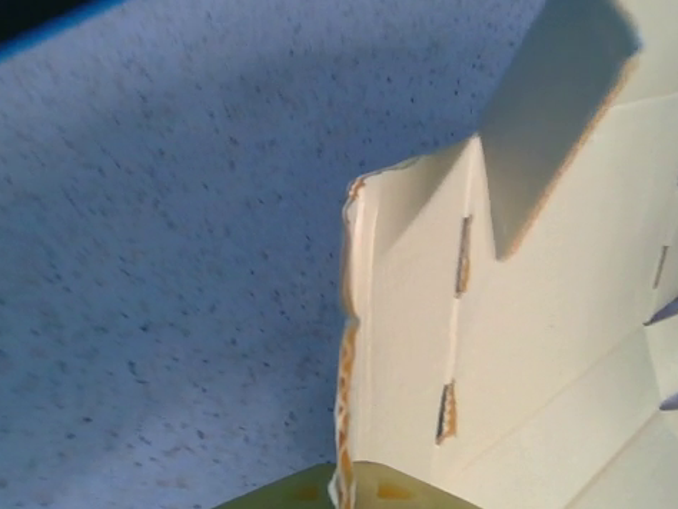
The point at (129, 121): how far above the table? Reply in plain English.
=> Measured up from the table, the point at (129, 121) is at 0.0 inches.
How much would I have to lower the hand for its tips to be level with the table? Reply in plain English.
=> To bring its tips level with the table, the hand must descend 5.4 inches.
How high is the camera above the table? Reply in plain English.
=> The lens's height over the table is 9.3 inches.
